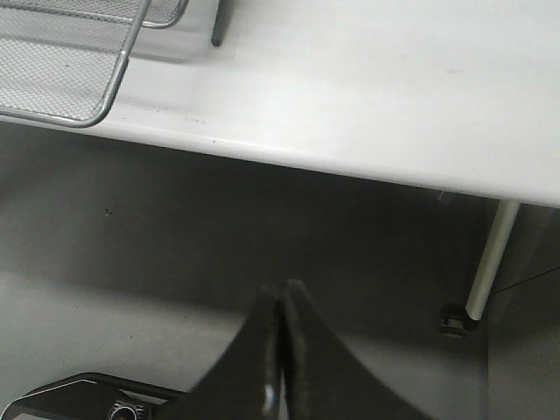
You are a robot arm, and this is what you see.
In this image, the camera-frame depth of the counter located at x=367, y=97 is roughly 426 millimetres.
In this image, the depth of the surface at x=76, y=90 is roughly 426 millimetres.
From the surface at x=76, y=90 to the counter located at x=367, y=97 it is 286 millimetres.
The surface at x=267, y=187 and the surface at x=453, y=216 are 491 millimetres apart.
